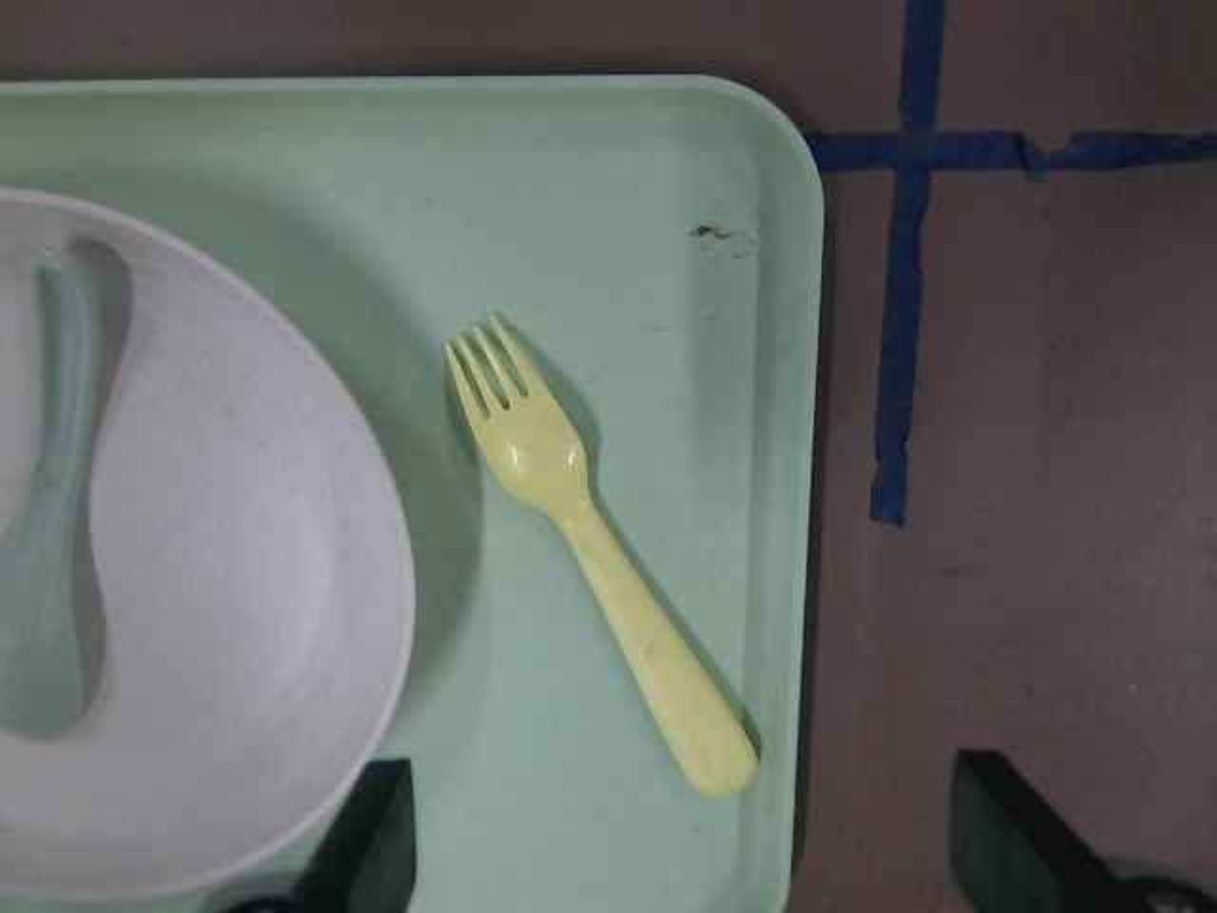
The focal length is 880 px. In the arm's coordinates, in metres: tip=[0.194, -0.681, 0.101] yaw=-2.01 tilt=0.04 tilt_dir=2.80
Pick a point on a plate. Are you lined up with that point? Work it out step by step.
Plate: at (242, 579)
Going straight down, the gripper lands at: (654, 610)
Gap right in the image ≈ -0.119 m
Gap up in the image ≈ 0.013 m
Image right, in the arm's axes = (cos(yaw), sin(yaw)) = (cos(-2.01), sin(-2.01)) = (-0.425, -0.905)
Image up, in the arm's axes = (-sin(yaw), cos(yaw)) = (0.905, -0.425)
Move = gap right · image right + gap up · image up = -0.119 · (-0.425, -0.905) + 0.013 · (0.905, -0.425) = (0.062, 0.102) m
Target = tip + move = (0.194, -0.681) + (0.062, 0.102) = (0.256, -0.579) m
Length of the move = √(0.062² + 0.102²) = 0.119 m
Lined up (within 0.02 m)? 0.119 ≥ 0.02, so no
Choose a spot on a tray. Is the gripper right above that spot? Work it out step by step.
Tray: at (636, 217)
Going straight down, the gripper lands at: (654, 610)
Gap right in the image ≈ -0.003 m
Gap up in the image ≈ 0.110 m
Image right, in the arm's axes = (cos(yaw), sin(yaw)) = (cos(-2.01), sin(-2.01)) = (-0.425, -0.905)
Image up, in the arm's axes = (-sin(yaw), cos(yaw)) = (0.905, -0.425)
Move = gap right · image right + gap up · image up = -0.003 · (-0.425, -0.905) + 0.110 · (0.905, -0.425) = (0.101, -0.044) m
Target = tip + move = (0.194, -0.681) + (0.101, -0.044) = (0.295, -0.725) m
Length of the move = √(0.101² + (-0.044)²) = 0.110 m
Lined up (within 0.02 m)? 0.110 ≥ 0.02, so no
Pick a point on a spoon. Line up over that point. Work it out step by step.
Spoon: at (40, 647)
Going straight down, the gripper lands at: (654, 610)
Gap right in the image ≈ -0.177 m
Gap up in the image ≈ -0.005 m
Image right, in the arm's axes = (cos(yaw), sin(yaw)) = (cos(-2.01), sin(-2.01)) = (-0.425, -0.905)
Image up, in the arm's axes = (-sin(yaw), cos(yaw)) = (0.905, -0.425)
Move = gap right · image right + gap up · image up = -0.177 · (-0.425, -0.905) + (-0.005) · (0.905, -0.425) = (0.071, 0.162) m
Target = tip + move = (0.194, -0.681) + (0.071, 0.162) = (0.265, -0.519) m
Length of the move = √(0.071² + 0.162²) = 0.177 m
Lined up before the move (within 0.02 m)? 0.177 ≥ 0.02, so no
